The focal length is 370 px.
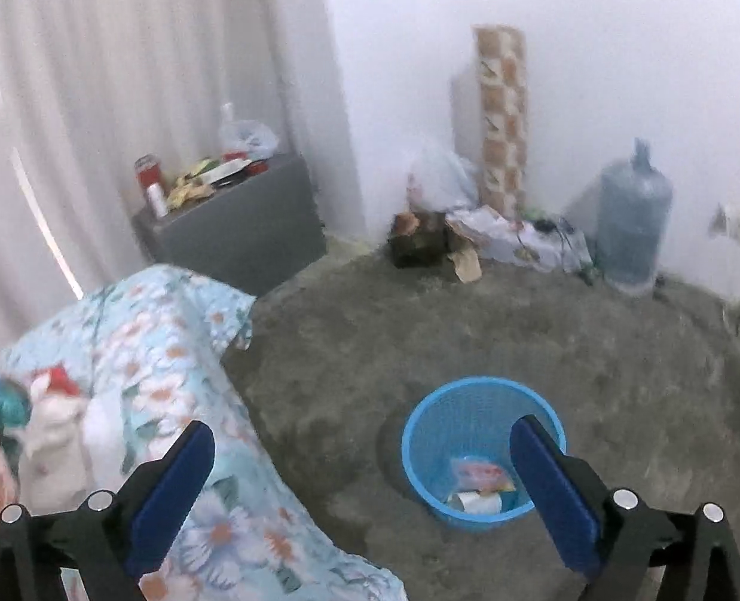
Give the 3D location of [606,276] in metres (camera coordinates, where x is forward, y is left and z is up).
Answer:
(1.075, -0.811, 0.095)

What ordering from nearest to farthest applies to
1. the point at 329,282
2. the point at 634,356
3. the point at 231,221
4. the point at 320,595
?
the point at 320,595 → the point at 634,356 → the point at 231,221 → the point at 329,282

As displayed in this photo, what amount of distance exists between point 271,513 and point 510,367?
0.759 m

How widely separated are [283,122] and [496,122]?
853 millimetres

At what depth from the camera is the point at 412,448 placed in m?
0.545

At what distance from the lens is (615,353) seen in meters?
0.847

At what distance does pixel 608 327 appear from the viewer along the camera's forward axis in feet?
3.033

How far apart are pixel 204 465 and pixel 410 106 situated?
143.8cm

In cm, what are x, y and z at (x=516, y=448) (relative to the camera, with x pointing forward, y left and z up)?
(10.4, -4.7, -4.6)

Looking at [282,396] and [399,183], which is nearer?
[282,396]

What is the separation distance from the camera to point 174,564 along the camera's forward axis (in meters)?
0.170

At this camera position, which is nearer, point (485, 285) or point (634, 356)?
point (634, 356)

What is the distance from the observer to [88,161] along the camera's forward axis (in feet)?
2.827

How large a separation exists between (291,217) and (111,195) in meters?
0.646

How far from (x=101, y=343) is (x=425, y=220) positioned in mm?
1076

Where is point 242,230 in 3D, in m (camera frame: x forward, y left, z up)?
(1.128, 0.408, 0.229)

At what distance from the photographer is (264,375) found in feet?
3.231

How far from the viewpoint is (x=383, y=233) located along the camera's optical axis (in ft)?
4.730

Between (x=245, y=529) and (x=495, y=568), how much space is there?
1.788ft

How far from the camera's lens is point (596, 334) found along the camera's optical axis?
91.0 centimetres

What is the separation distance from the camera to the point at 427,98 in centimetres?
131.0

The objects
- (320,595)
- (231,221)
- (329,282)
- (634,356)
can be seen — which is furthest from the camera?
(329,282)

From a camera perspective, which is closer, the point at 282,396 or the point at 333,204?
the point at 282,396
